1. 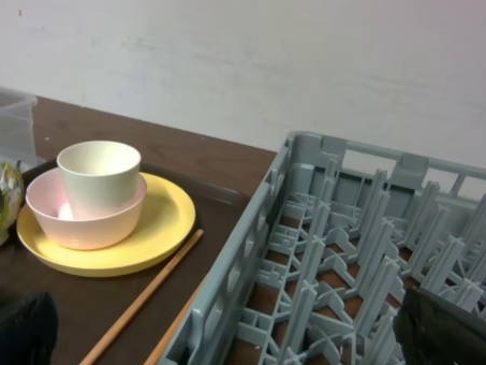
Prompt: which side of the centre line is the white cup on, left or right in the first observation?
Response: Left.

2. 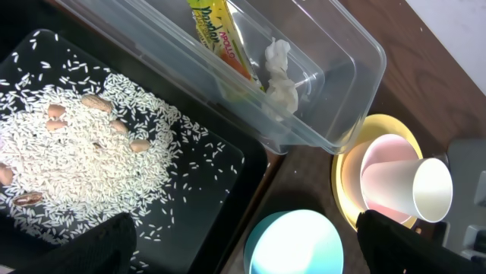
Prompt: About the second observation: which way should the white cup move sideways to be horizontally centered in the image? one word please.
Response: Left.

